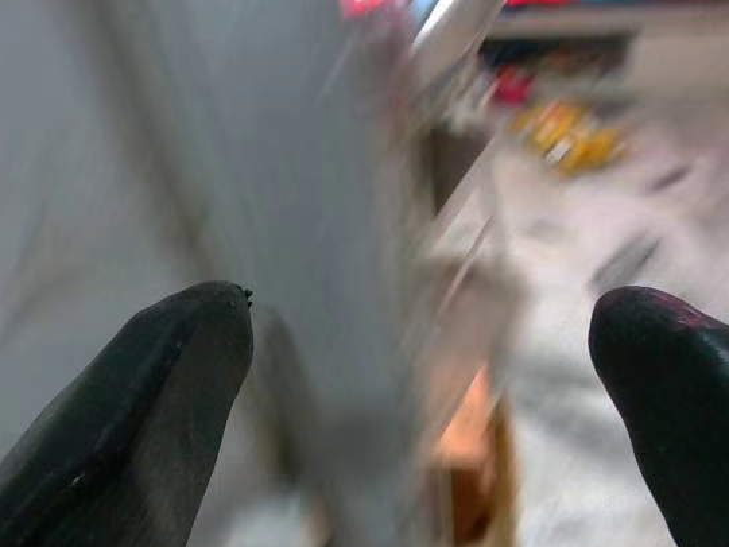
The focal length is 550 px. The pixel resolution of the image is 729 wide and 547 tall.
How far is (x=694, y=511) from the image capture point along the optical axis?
7.2 centimetres

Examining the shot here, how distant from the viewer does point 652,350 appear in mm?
81

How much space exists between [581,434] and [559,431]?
0.120 ft

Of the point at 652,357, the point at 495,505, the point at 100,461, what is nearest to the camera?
the point at 100,461

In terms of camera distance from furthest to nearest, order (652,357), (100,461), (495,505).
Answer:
1. (495,505)
2. (652,357)
3. (100,461)

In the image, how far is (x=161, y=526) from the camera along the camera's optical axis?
0.07 meters

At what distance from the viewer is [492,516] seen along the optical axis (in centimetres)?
82.2

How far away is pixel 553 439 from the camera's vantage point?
3.010 ft

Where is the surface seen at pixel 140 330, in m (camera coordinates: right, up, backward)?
(-0.030, -0.008, -0.075)

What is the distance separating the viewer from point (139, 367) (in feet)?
0.22

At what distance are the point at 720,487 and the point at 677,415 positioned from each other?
1.1 centimetres

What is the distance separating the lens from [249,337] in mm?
106

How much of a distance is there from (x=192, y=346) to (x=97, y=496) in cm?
2.2

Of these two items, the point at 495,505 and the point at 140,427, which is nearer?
the point at 140,427

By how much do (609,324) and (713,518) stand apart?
35mm

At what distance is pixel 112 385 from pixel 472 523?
0.86 metres

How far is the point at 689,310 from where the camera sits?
8.0 cm

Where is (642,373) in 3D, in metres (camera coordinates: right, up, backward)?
(0.044, -0.016, -0.084)

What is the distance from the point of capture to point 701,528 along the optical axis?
0.07 metres

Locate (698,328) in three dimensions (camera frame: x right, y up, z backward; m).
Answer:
(0.047, -0.008, -0.074)

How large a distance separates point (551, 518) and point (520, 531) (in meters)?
0.06

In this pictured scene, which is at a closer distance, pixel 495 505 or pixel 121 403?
pixel 121 403

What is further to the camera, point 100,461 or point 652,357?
point 652,357
